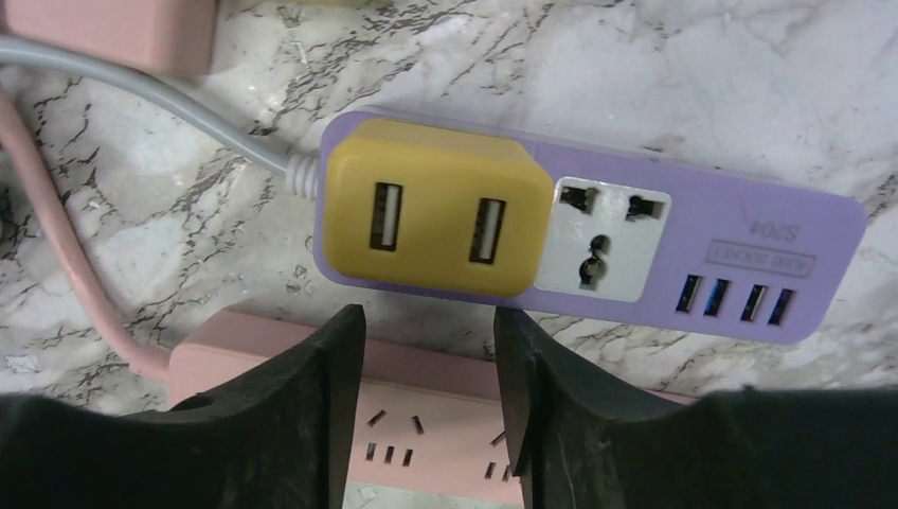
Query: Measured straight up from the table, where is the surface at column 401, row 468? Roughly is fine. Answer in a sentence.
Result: It's 28 mm up.
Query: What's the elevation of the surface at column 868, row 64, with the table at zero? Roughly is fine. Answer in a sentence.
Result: Its height is 0 mm.
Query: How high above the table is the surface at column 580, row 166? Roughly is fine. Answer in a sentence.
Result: Its height is 28 mm.
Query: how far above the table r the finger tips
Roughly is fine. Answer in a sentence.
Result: The tips are 19 mm up.
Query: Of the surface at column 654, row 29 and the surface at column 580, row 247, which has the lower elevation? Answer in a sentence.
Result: The surface at column 654, row 29 is lower.
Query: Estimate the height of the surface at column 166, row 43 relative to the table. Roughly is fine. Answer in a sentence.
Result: Its height is 24 mm.
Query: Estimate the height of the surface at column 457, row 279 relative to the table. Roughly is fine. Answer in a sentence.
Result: It's 62 mm up.
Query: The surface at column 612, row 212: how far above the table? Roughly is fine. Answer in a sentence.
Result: Its height is 29 mm.
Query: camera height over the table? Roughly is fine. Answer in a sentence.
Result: It's 153 mm up.
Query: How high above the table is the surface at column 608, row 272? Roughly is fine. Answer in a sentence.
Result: Its height is 30 mm.
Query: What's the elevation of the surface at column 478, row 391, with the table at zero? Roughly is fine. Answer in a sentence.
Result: Its height is 25 mm.
